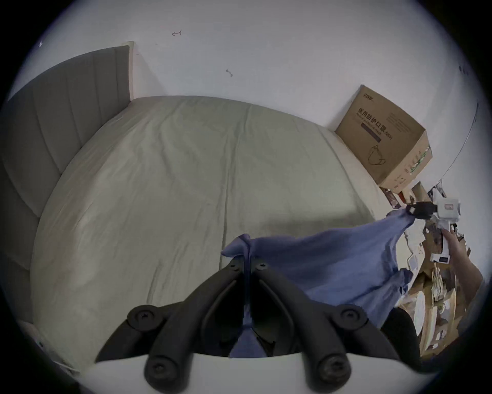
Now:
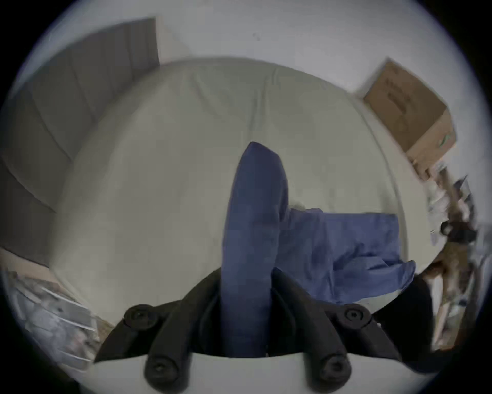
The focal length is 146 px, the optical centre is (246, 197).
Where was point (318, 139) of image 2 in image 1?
[289, 204]
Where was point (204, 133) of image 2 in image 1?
[160, 195]
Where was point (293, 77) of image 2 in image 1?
[265, 116]
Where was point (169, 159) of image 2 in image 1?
[120, 229]
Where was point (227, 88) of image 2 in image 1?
[193, 128]
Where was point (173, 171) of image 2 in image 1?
[125, 247]
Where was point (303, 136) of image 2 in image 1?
[273, 202]
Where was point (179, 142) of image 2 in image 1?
[131, 205]
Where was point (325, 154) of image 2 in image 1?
[295, 223]
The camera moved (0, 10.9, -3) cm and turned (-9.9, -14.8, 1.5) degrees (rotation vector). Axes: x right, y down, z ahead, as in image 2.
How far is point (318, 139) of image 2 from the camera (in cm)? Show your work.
Same point in image 1: (289, 204)
Lens distortion: too large to triangulate
Estimated depth: about 33.3 cm
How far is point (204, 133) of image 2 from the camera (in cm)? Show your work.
Same point in image 1: (160, 195)
Lens distortion: too large to triangulate
Estimated depth: about 32.7 cm
